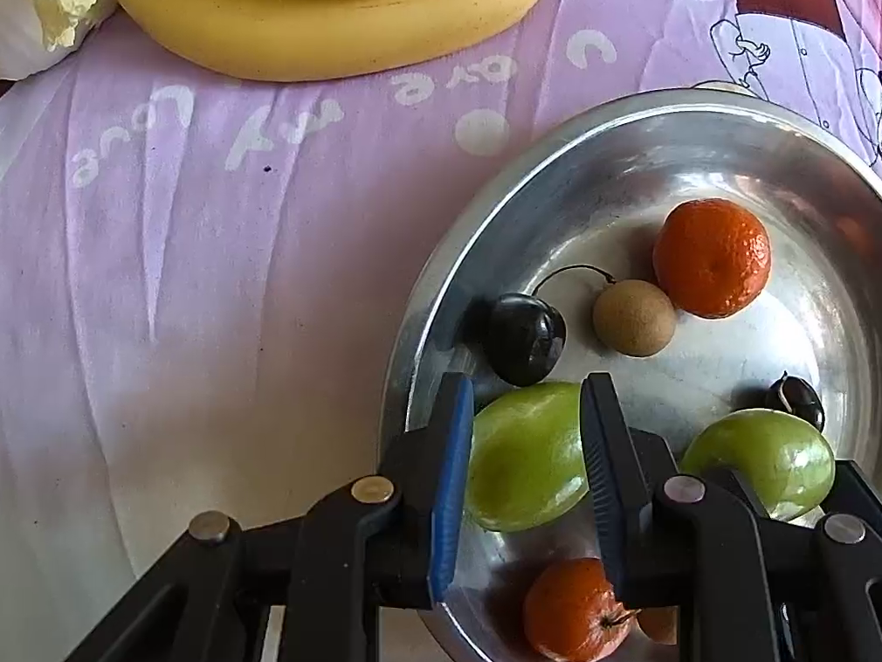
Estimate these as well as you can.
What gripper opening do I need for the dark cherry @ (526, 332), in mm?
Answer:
It measures about 25 mm.
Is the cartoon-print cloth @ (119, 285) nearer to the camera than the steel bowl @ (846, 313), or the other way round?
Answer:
That's the cartoon-print cloth.
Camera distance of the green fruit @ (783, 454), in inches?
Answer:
I'd say 5.1 in.
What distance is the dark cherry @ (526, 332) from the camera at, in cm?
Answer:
It's roughly 15.4 cm from the lens.
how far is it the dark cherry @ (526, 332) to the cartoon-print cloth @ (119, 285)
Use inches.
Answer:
It comes to 5.5 in.
